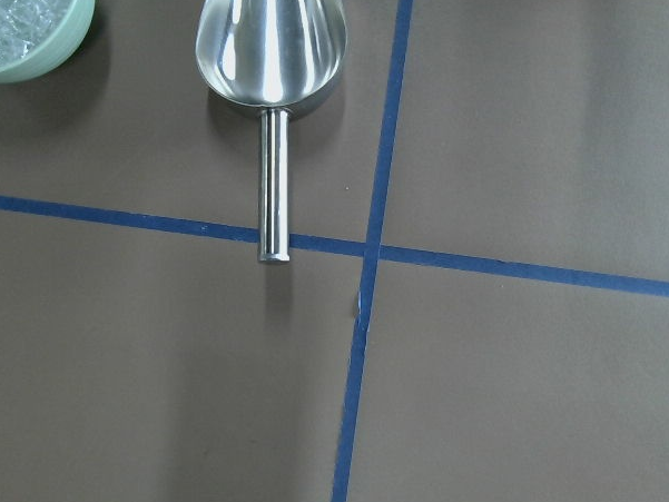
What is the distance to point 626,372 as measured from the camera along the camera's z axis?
0.341 m

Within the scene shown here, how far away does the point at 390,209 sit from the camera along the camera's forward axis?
0.356 meters

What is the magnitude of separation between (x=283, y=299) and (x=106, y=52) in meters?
0.221

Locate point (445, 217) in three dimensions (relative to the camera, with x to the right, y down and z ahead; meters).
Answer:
(0.077, -0.023, 0.354)

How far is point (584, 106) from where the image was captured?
356 mm

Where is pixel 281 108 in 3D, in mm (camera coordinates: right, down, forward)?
(-33, -88, 319)

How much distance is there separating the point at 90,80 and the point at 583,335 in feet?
1.275

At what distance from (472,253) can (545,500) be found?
0.554ft

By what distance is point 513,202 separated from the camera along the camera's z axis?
0.353 m

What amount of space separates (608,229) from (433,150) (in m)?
0.130

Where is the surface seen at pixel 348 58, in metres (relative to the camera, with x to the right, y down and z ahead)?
(0.010, -0.137, 0.365)

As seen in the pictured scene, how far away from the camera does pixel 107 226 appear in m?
0.363

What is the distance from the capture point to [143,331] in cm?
35.7

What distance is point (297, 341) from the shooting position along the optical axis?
352mm

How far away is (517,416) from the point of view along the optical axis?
1.122 feet

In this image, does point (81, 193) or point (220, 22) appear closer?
point (220, 22)

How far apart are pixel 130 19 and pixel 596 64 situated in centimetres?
33.3

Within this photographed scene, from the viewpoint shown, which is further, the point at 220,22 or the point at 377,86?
the point at 377,86

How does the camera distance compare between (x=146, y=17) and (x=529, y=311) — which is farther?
(x=146, y=17)

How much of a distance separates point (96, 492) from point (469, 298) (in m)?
0.286

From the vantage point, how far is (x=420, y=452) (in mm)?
343
